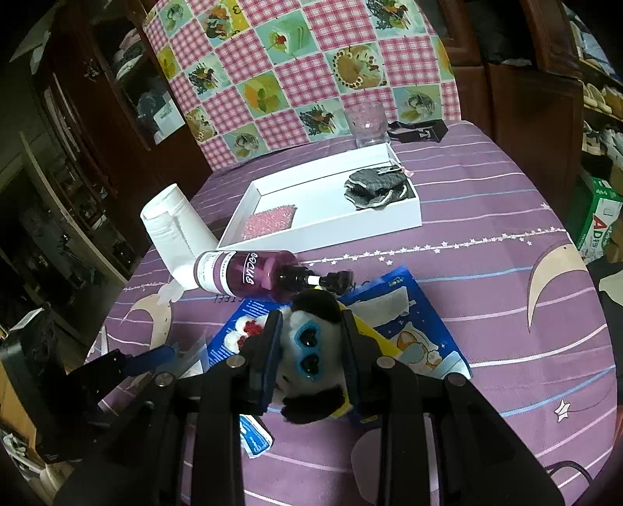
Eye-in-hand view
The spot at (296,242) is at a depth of 0.290m.
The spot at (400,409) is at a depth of 0.054m.
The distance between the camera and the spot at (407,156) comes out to 0.386m.
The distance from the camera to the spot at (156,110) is 0.651m.
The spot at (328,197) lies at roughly 0.372m from the camera.
